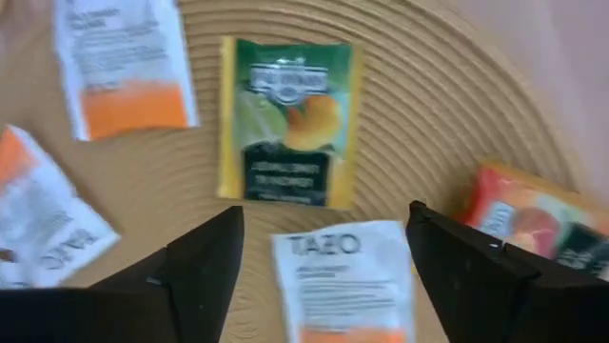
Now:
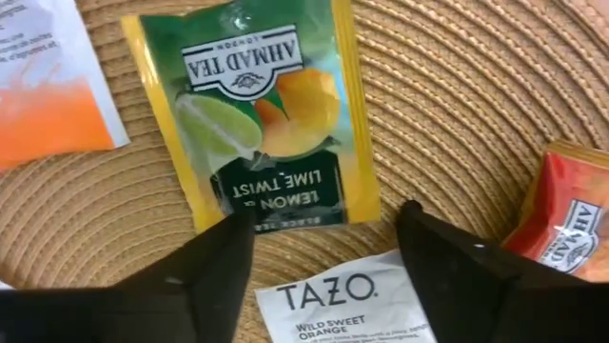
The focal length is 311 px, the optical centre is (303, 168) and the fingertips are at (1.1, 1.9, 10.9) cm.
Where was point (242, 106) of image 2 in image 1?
[279, 107]
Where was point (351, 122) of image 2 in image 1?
[345, 137]
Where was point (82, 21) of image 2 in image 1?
[185, 43]
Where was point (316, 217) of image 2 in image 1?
[307, 197]
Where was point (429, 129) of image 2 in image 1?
[396, 147]
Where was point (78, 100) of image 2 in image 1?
[171, 94]
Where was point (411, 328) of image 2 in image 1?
[382, 280]
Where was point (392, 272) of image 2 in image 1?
[373, 236]
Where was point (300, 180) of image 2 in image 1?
[302, 169]
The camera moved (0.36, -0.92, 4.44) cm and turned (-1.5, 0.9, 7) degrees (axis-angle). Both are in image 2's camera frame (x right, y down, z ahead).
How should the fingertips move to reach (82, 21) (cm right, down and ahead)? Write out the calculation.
In image 1: (185, 43)
Lens distortion: small
Without the rotation = (185, 43) rotated by (1.5, -0.9, -7) degrees = (163, 49)
Shift in x = 163 - 82 = 81 px
Pixels from centre = 163 - 303 = -140 px
Depth = (focal length * move right - pixels from centre * move ahead) / shift = (311 * 0.36 - (-140) * 4.44) / 81 = (111.96 - (-621.6)) / 81 = 733.56 / 81 = 9.1 cm
Right of the camera = (x - centre x) * depth / focal length = (82 - 303) * 9.1 / 311 = -6.5 cm
Down from the camera = (y - centre y) * depth / focal length = (21 - 168) * 9.1 / 311 = -4.3 cm
From the fingertips = (right, down, depth) - fingertips = (-6.5, -4.3, 9.1) - (1.1, 1.9, 10.9) = (-7.6, -6.2, -1.8) cm
Would closing now pinch that exact spot? no
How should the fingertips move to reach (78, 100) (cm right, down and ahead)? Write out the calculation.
In image 1: (171, 94)
Lens distortion: small
Without the rotation = (171, 94) rotated by (1.5, -0.9, -7) degrees = (156, 102)
Shift in x = 156 - 78 = 78 px
Pixels from centre = 156 - 303 = -147 px
Depth = (focal length * move right - pixels from centre * move ahead) / shift = (311 * 0.36 - (-147) * 4.44) / 78 = (111.96 - (-652.68)) / 78 = 764.64 / 78 = 9.8 cm
Right of the camera = (x - centre x) * depth / focal length = (78 - 303) * 9.8 / 311 = -7.1 cm
Down from the camera = (y - centre y) * depth / focal length = (100 - 168) * 9.8 / 311 = -2.1 cm
From the fingertips = (right, down, depth) - fingertips = (-7.1, -2.1, 9.8) - (1.1, 1.9, 10.9) = (-8.2, -4.0, -1.1) cm
Would closing now pinch that exact spot? no
